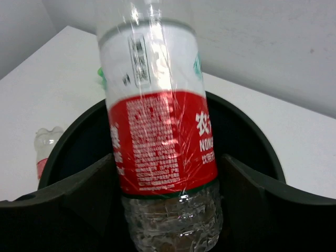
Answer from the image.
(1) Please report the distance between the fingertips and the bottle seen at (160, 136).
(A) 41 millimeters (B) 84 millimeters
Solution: A
